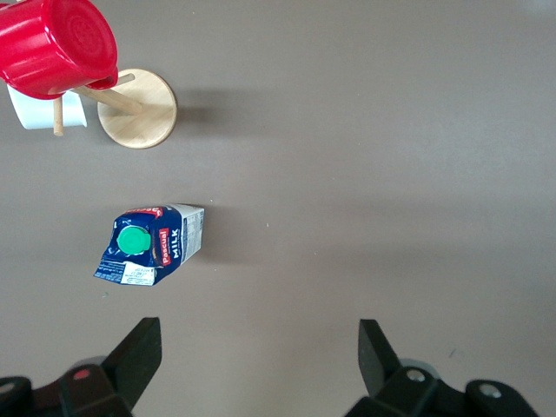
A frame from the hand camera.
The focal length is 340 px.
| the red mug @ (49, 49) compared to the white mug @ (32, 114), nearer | the red mug |
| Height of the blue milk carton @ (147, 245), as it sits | 20.1 cm |
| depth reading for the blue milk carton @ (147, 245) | 37.9 cm |
